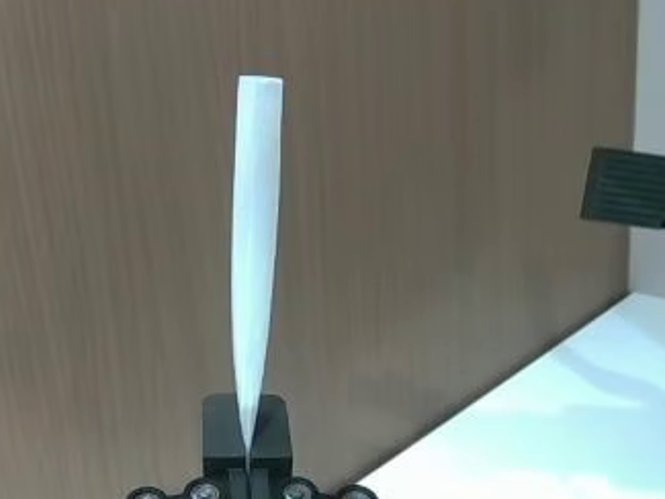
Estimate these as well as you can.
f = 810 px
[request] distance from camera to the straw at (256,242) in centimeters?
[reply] Along the camera's viewing axis, the straw at (256,242) is 15.5 centimetres out.
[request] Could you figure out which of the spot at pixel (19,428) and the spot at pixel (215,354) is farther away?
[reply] Between the spot at pixel (19,428) and the spot at pixel (215,354), the greater distance from the camera belongs to the spot at pixel (215,354).
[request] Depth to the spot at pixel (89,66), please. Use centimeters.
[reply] The camera depth at the spot at pixel (89,66) is 35.4 centimetres.
